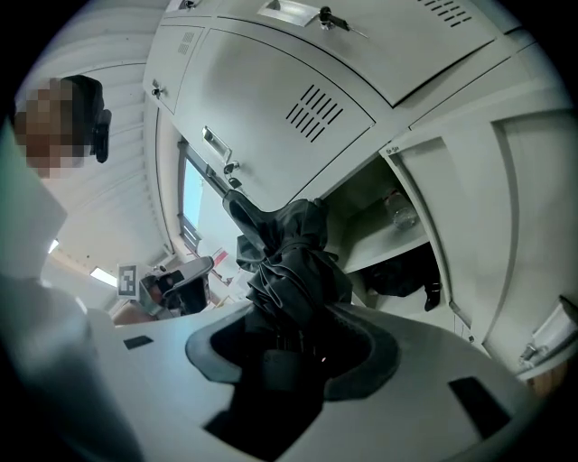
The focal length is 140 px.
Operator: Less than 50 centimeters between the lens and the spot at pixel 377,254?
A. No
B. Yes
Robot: B
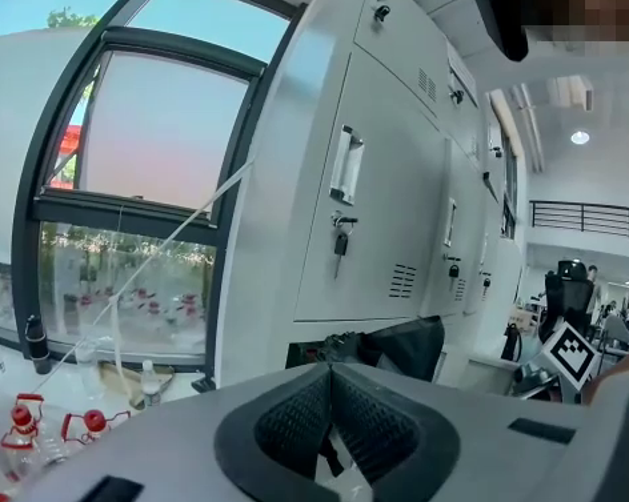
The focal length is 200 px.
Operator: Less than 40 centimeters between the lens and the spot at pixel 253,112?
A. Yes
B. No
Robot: B
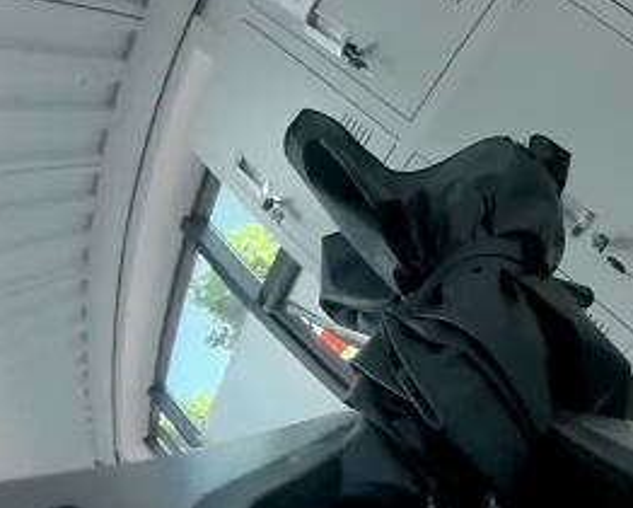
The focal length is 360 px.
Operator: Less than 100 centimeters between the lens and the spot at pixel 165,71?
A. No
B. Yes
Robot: A
